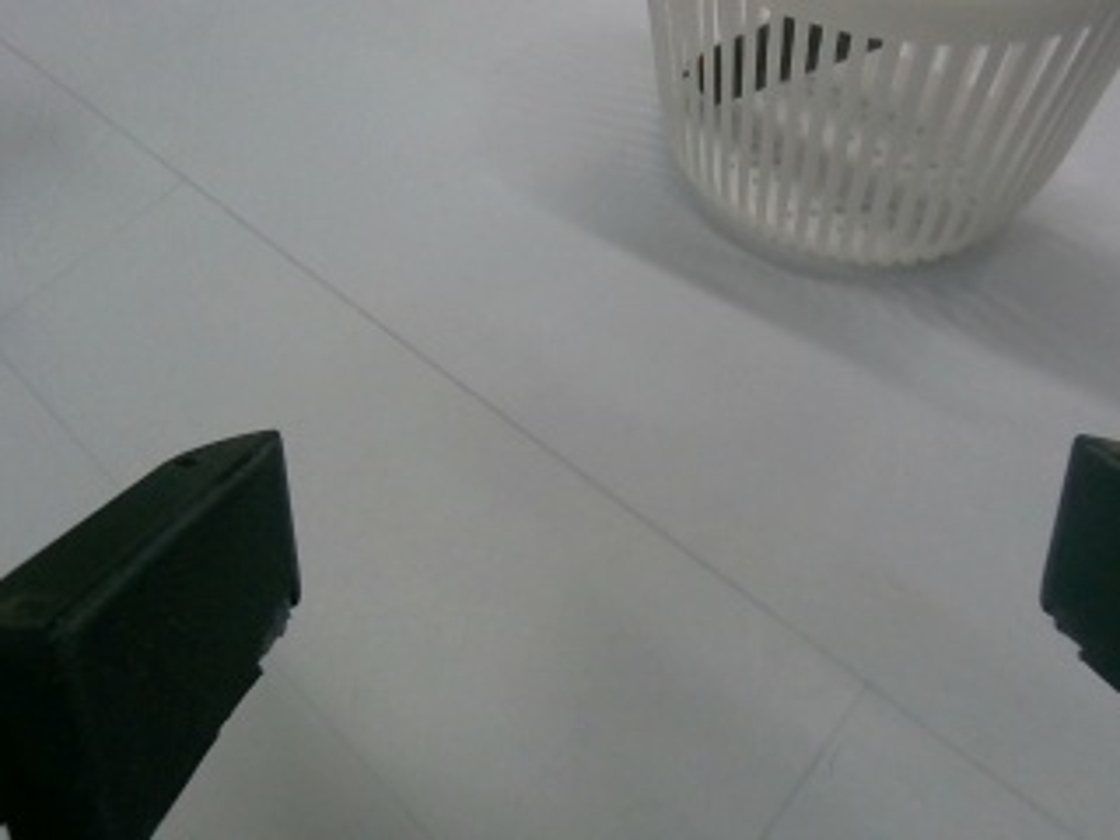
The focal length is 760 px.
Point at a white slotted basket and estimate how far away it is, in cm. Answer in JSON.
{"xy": [873, 117], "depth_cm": 18.4}
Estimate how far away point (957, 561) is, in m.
0.191
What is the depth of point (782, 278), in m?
0.240
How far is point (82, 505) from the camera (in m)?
0.233
